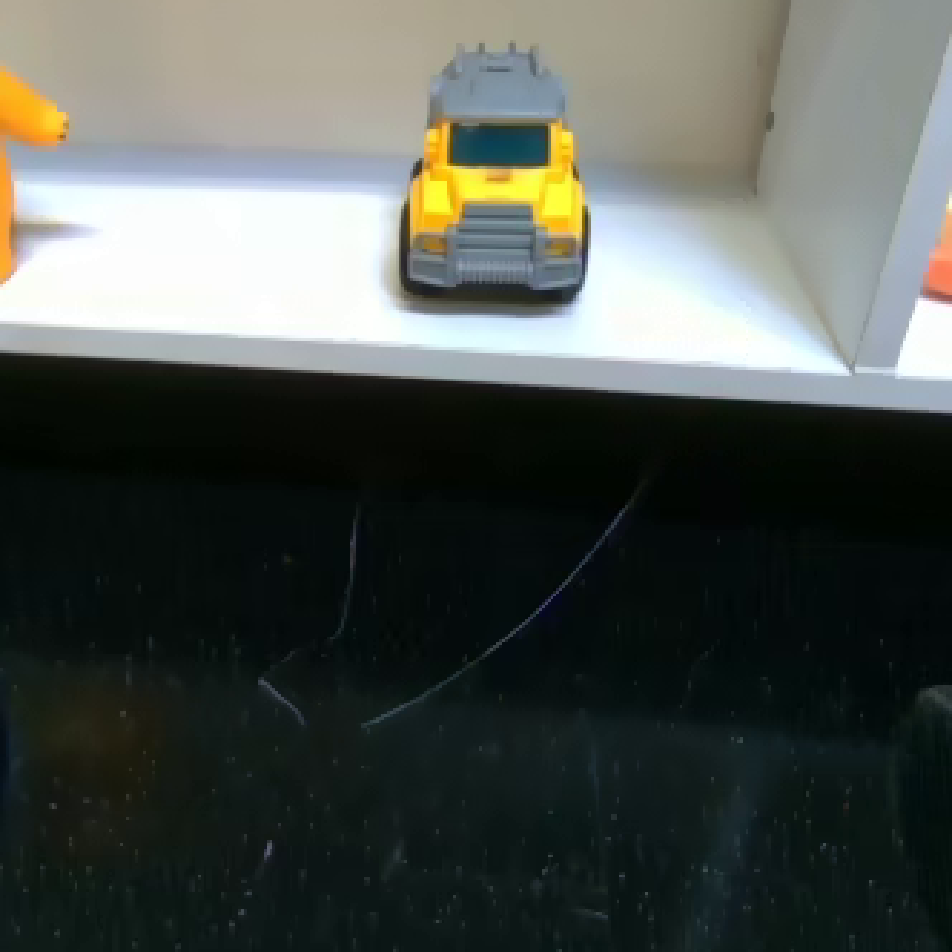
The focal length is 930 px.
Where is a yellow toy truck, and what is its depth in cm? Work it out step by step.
Location: (497, 216)
Opposite edges: (413, 168), (577, 175)
Span in pixels = sqrt((577 - 413)**2 + (175 - 168)**2) = 164 px
True span ~ 5.2 cm
Distance = focal length * true span / span in pixels = 930 * 5.2 / 164 = 29.5 cm
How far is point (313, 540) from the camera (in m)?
0.36
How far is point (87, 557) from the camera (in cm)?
35.1
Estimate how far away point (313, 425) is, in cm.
42.7
